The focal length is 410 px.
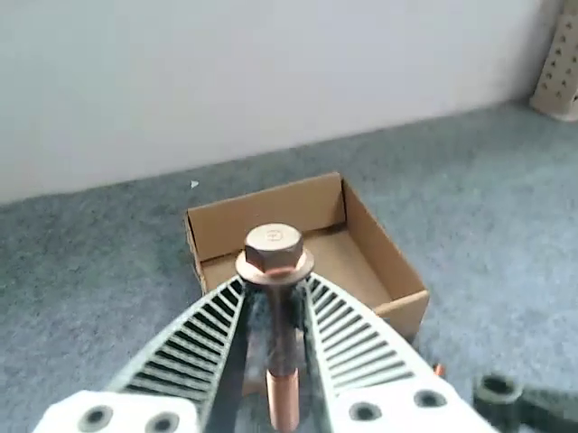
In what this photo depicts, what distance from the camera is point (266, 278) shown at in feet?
0.356

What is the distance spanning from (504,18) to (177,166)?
440 millimetres

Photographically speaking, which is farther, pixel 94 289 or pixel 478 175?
pixel 478 175

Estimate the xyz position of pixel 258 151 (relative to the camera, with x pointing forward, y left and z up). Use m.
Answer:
(0.513, 0.038, 0.082)

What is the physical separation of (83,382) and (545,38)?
0.659 metres

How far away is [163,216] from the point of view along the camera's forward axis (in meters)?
0.435

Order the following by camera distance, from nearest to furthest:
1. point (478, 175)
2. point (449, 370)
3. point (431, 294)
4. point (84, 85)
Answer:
point (449, 370) < point (431, 294) < point (84, 85) < point (478, 175)

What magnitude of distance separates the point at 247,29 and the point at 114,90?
14.9 centimetres

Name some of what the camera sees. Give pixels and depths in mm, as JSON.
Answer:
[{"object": "copper bolt", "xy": [275, 257], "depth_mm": 108}, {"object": "pale wall", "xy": [272, 73], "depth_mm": 454}, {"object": "cardboard box", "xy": [357, 257], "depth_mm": 386}]

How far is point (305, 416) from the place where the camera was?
282 mm

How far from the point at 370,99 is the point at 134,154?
29.5 cm

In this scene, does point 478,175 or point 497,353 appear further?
point 478,175

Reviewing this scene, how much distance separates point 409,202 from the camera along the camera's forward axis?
17.51 inches

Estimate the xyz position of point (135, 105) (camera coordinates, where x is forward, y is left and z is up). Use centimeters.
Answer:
(43.0, 16.2, 11.6)

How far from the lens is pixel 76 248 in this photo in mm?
401

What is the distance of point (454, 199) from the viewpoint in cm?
44.6

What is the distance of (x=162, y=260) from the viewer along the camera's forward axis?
0.390 meters

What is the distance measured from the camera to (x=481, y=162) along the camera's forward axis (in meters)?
0.495
